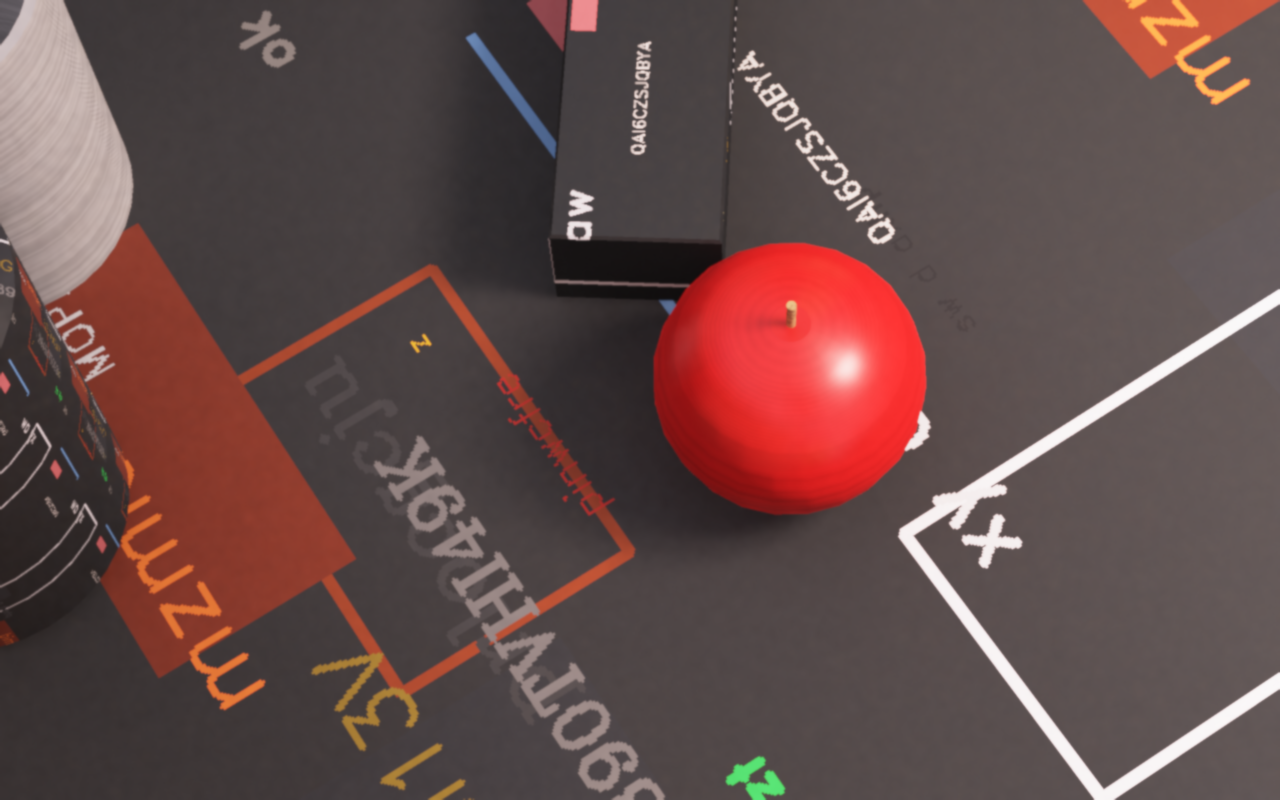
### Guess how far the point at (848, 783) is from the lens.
686 mm.

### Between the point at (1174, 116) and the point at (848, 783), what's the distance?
219 mm.

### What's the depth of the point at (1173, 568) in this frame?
707 mm.

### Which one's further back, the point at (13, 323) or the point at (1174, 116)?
The point at (1174, 116).

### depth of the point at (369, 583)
714 mm.

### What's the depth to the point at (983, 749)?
689 mm.

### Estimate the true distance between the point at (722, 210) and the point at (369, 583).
137 mm.

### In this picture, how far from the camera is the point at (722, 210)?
716 mm.

